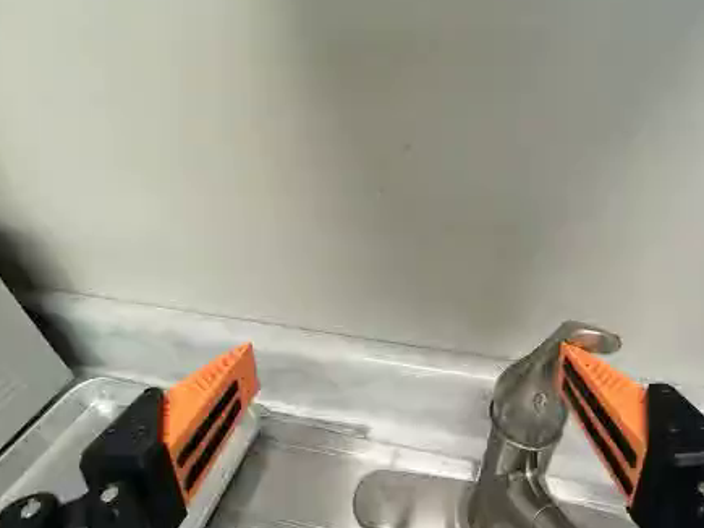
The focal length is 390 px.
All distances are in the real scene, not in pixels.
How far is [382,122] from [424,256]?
4.47 inches

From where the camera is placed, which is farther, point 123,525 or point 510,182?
point 510,182

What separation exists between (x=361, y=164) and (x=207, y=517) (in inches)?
12.90

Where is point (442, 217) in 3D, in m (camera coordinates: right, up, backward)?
(0.071, 0.036, -0.295)

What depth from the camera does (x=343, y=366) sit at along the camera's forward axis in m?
0.399

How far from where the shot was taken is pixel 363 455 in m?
0.401

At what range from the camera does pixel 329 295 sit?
37.9 centimetres

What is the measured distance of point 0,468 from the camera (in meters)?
0.414

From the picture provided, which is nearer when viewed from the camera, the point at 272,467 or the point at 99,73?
the point at 99,73

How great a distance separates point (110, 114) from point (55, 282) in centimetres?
27.1

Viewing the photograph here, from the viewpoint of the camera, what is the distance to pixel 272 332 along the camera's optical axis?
425 millimetres

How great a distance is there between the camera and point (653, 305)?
27.9 cm

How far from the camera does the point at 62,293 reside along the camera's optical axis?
0.510 meters

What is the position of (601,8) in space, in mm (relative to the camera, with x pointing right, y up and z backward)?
(135, 139, -192)

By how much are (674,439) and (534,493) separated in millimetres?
154

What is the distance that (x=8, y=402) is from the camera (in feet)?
1.392

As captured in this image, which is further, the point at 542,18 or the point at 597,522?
the point at 597,522

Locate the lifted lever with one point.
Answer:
[585,339]
